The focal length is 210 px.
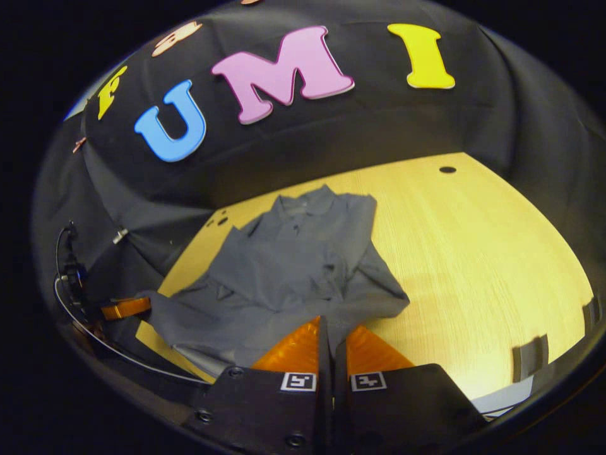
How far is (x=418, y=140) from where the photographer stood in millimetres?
531

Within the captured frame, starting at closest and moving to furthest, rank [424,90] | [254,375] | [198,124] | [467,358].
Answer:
[254,375], [467,358], [424,90], [198,124]

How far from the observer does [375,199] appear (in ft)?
1.62

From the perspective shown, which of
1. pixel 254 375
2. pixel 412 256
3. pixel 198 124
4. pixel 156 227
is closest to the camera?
pixel 254 375

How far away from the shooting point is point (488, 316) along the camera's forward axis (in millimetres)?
154

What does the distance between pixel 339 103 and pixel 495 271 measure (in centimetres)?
58.6

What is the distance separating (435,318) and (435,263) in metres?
0.11

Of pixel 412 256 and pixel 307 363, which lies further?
pixel 412 256

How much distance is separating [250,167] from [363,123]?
421 mm

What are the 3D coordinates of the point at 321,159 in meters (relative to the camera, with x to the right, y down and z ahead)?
(0.058, -0.261, 0.652)

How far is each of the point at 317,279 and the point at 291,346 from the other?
22.3 centimetres

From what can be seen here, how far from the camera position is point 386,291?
0.847ft

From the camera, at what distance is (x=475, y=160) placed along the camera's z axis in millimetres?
451

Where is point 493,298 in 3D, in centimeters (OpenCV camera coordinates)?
(25.5, 11.0, 16.8)

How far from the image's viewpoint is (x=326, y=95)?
45.6 cm

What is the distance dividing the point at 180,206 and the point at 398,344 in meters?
1.01

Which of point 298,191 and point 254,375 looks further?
point 298,191

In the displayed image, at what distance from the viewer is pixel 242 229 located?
1.969 feet

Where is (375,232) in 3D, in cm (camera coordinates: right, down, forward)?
(14.7, 1.1, 39.6)

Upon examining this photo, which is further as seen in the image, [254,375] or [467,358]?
[467,358]

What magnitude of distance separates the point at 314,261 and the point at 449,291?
23.2cm

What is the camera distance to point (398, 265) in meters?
0.30

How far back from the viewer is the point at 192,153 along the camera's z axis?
0.62m
